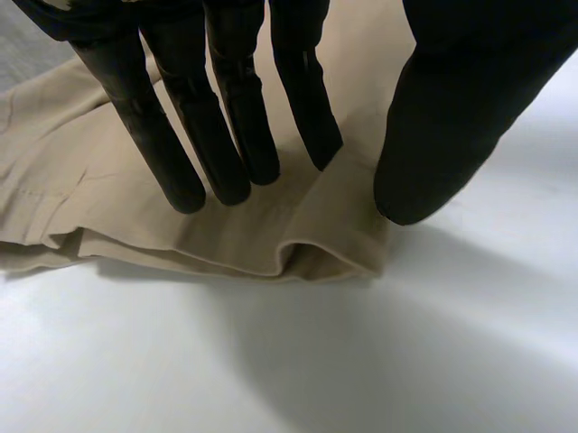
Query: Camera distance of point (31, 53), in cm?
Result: 63.1 cm
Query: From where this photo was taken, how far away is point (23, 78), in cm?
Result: 63.4 cm
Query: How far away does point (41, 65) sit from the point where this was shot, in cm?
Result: 64.8 cm
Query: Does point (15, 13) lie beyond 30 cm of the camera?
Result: Yes
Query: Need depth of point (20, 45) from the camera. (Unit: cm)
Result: 61.8 cm
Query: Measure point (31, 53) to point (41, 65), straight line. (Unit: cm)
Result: 2.3 cm
